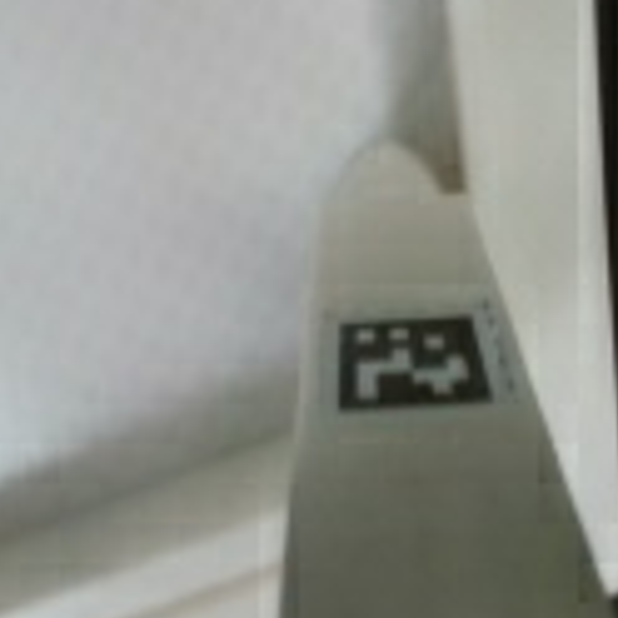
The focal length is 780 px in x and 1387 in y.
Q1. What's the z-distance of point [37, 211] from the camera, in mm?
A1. Maybe 194 millimeters.

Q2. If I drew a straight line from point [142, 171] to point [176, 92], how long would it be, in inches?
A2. They're about 0.5 inches apart.

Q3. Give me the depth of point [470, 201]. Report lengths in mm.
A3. I'd say 164 millimeters.

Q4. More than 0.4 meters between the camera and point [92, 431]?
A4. nope

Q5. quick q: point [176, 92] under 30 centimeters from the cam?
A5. yep

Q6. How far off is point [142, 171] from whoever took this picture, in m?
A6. Around 0.191 meters.

